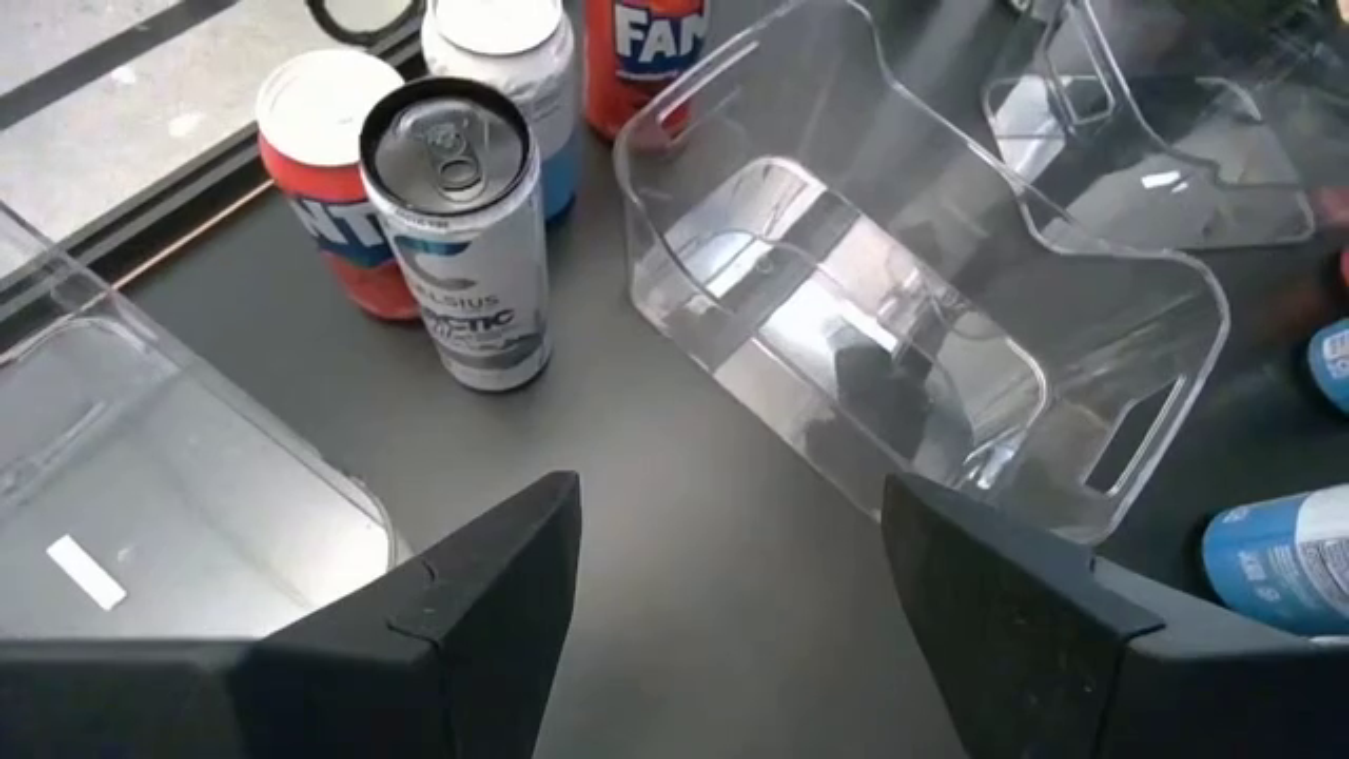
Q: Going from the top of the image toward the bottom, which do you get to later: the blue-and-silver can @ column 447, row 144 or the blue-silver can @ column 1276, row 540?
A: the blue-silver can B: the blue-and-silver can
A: A
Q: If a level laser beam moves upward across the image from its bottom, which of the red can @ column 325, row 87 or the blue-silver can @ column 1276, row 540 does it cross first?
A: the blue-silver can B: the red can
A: A
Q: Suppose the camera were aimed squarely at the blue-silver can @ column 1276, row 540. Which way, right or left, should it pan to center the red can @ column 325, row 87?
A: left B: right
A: A
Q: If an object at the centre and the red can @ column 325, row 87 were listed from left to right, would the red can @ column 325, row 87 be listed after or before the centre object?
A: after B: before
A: B
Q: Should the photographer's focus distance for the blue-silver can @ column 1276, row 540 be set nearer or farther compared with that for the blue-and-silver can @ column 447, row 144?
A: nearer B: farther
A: B
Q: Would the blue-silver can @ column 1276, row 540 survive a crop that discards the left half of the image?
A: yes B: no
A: A
